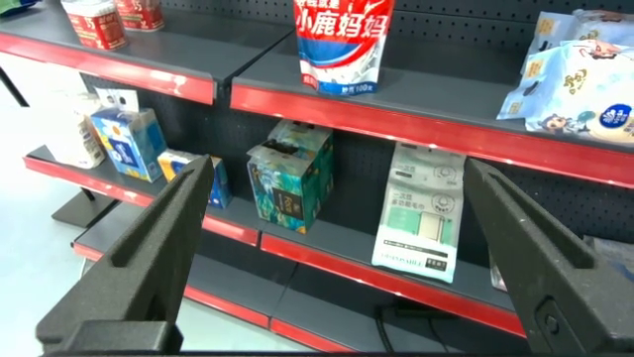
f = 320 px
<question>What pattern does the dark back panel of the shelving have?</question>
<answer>rows of small holes</answer>
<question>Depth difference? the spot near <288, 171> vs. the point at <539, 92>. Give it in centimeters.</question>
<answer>26</answer>
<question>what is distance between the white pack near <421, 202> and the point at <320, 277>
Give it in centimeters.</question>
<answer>48</answer>
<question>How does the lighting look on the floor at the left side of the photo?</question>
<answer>very bright, washed out</answer>
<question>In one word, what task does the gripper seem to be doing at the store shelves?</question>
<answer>restocking</answer>
